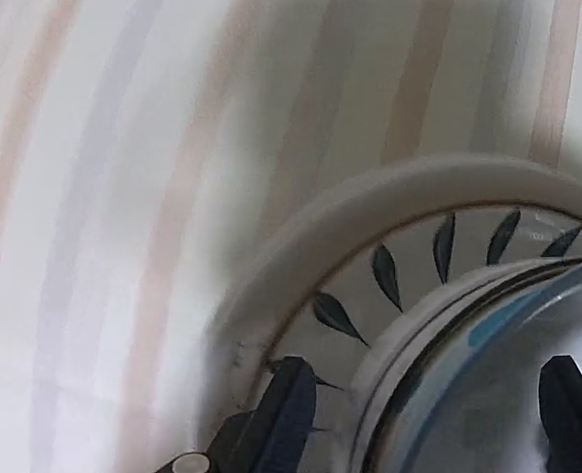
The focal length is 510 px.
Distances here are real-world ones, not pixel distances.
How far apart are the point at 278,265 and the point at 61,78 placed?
0.15 metres

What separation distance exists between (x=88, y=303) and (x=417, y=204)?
146 mm

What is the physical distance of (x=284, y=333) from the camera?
15.6 centimetres

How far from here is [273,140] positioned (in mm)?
218

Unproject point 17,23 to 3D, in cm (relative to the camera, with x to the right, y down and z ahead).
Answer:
(-14.8, -10.4, 21.9)

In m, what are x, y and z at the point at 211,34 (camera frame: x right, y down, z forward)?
(-0.041, -0.092, 0.221)

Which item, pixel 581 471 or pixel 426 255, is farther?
pixel 426 255

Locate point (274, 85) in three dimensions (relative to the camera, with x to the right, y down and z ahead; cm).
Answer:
(-1.0, -6.6, 22.1)

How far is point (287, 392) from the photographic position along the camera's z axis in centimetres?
10.3

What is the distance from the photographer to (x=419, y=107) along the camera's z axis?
8.76 inches

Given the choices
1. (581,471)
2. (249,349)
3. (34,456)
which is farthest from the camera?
(34,456)

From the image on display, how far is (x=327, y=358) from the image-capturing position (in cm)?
15.7

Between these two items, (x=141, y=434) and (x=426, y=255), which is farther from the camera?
(x=141, y=434)

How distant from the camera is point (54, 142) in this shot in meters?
0.21

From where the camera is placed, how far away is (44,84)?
0.22 metres

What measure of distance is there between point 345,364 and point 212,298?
0.07 m

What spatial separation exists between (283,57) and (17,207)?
0.14 meters

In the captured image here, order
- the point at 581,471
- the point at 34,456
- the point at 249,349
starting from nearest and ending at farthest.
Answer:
1. the point at 581,471
2. the point at 249,349
3. the point at 34,456

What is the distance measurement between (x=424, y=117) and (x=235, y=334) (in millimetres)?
134

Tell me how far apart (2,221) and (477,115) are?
231mm

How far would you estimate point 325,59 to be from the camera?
0.22 meters

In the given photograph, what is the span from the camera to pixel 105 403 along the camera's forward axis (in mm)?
208
